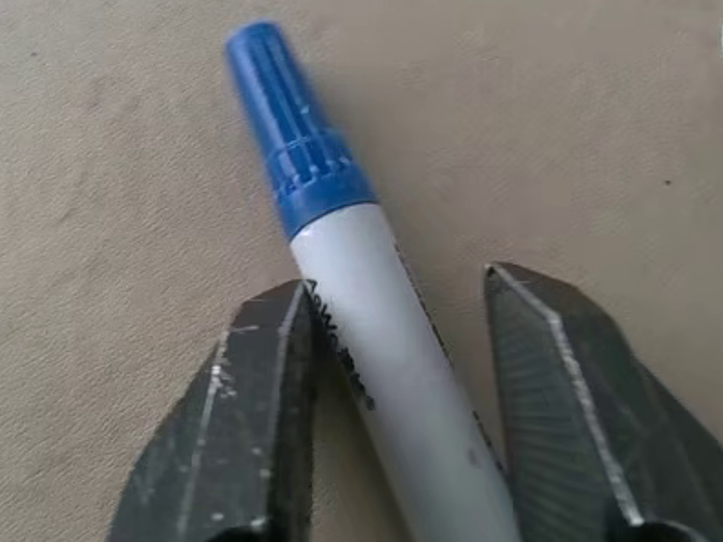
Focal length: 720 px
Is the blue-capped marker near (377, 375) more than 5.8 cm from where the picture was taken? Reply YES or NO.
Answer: YES
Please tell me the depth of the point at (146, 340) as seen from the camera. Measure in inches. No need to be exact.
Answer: Close to 4 in.
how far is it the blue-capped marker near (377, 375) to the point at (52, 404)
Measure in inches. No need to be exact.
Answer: The distance is about 2 in.
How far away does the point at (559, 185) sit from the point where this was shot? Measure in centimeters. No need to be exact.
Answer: It's roughly 11 cm from the lens.
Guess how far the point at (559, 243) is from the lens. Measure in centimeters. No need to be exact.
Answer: Roughly 10 cm.
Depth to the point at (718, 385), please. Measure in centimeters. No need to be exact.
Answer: About 10 cm.
